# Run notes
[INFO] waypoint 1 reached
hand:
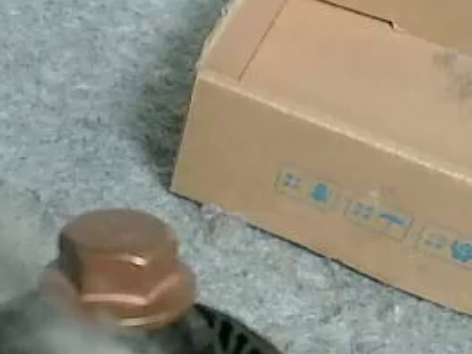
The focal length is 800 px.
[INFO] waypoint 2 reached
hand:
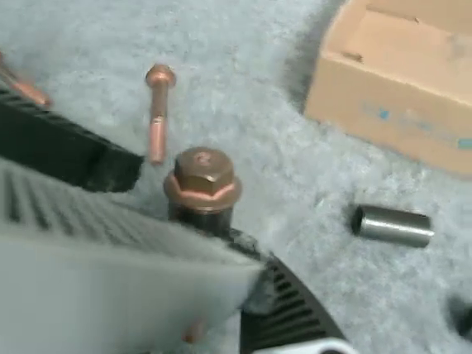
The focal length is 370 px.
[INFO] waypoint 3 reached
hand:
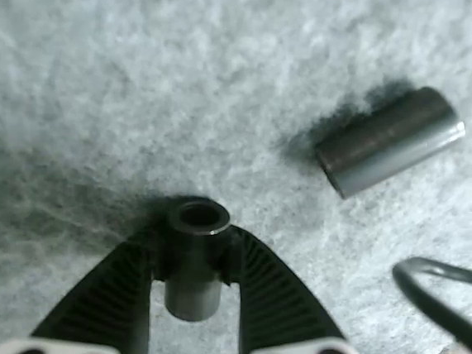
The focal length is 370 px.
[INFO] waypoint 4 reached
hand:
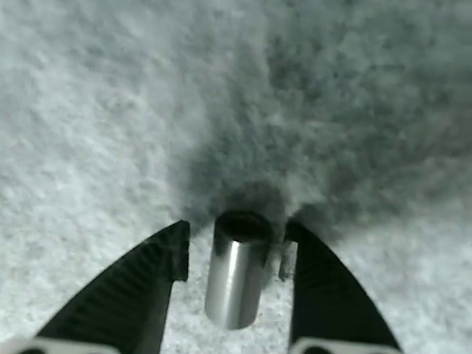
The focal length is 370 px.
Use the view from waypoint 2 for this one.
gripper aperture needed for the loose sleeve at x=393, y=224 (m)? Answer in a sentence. The loose sleeve at x=393, y=224 is approximately 0.017 meters in width.
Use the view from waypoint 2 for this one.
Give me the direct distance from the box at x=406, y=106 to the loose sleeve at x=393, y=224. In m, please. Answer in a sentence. The distance of the box at x=406, y=106 from the loose sleeve at x=393, y=224 is about 0.066 meters.
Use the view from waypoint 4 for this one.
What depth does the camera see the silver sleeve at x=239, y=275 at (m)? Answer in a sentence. The depth of the silver sleeve at x=239, y=275 is 0.112 meters.
